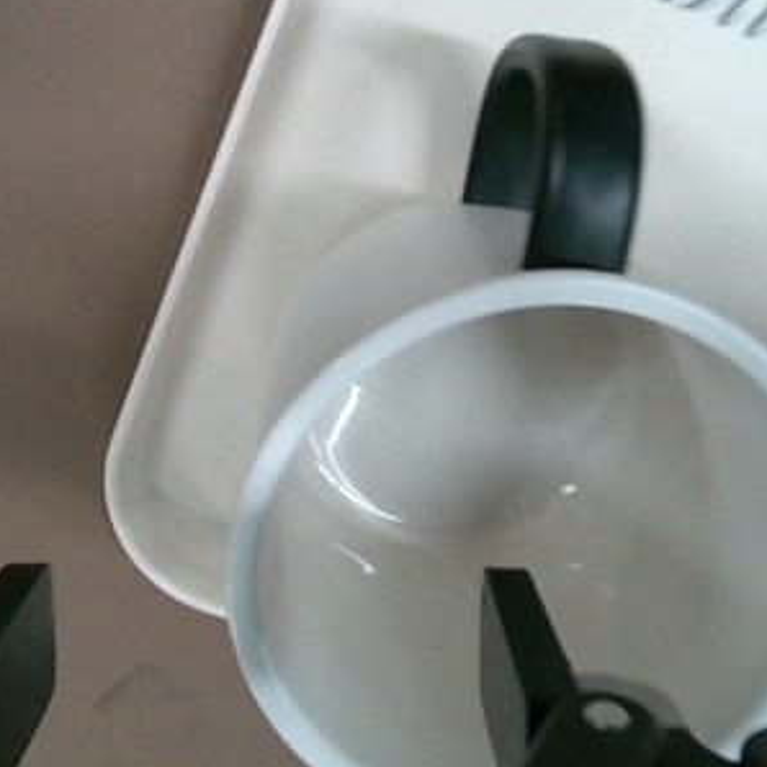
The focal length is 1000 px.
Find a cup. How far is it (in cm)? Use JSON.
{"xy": [500, 402], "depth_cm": 23.2}
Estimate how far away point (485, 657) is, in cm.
15.3
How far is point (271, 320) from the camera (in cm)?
22.5
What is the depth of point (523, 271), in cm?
14.5
